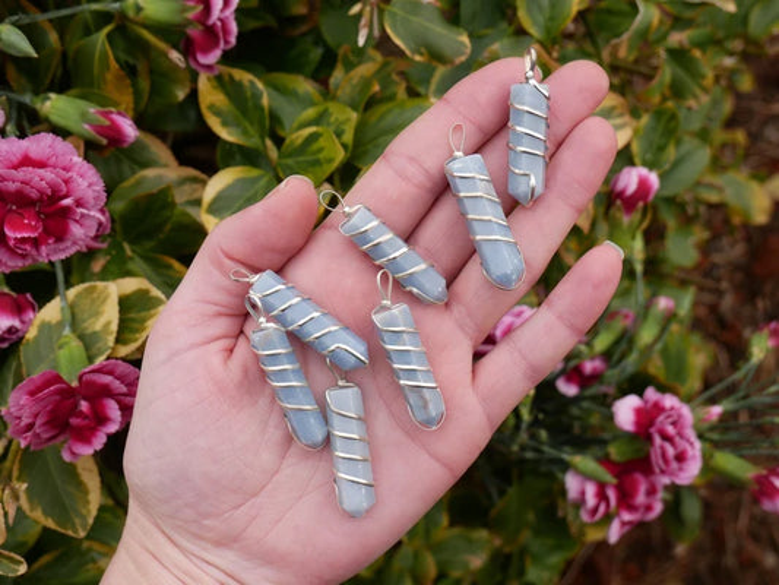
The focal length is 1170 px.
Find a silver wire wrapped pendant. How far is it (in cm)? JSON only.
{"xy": [484, 218], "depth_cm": 36.6}
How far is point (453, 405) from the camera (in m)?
0.37
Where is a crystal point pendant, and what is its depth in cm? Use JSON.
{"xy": [528, 135], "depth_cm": 36.4}
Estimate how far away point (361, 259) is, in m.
0.38
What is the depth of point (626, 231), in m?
0.40
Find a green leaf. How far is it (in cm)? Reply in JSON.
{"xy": [85, 326], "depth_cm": 36.4}
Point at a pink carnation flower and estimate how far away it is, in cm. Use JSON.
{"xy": [617, 496], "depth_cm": 38.5}
